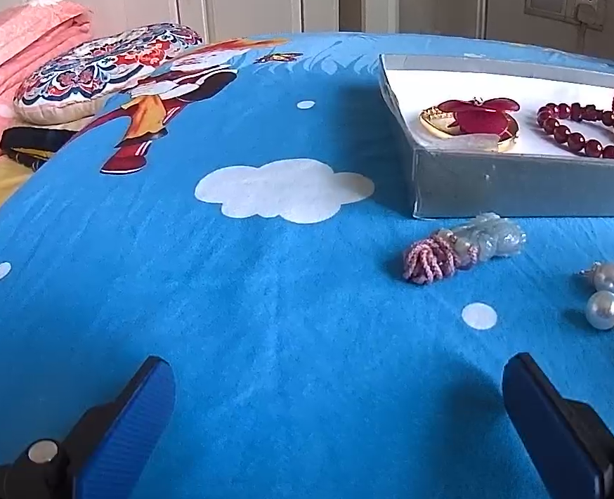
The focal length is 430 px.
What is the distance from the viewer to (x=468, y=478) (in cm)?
9.6

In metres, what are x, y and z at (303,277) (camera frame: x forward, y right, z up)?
(0.162, -0.001, -0.011)

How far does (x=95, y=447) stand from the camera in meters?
0.074

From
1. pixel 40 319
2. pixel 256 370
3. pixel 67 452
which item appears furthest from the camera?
pixel 40 319

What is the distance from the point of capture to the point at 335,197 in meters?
0.203

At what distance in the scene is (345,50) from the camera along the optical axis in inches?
16.53

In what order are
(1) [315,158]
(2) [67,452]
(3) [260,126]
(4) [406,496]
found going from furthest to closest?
(3) [260,126] → (1) [315,158] → (4) [406,496] → (2) [67,452]

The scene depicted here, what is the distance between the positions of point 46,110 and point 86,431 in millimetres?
677

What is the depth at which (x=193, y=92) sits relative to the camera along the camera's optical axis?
348 millimetres

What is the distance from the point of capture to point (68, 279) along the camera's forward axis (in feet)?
0.558

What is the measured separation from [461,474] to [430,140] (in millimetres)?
188

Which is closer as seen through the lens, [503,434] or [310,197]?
[503,434]

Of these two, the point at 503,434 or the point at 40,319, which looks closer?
the point at 503,434

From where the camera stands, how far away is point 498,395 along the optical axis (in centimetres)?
11.5

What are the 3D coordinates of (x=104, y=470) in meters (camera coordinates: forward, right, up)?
(0.073, -0.042, -0.045)

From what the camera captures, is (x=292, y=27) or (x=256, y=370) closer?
(x=256, y=370)

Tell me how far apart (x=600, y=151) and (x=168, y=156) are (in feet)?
0.871

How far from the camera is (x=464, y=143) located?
22.3 cm

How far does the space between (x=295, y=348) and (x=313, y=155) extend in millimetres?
132

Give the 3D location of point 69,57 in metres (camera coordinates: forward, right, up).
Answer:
(0.659, -0.445, 0.350)

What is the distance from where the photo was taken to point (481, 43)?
0.467 metres

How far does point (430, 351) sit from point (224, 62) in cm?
37.5
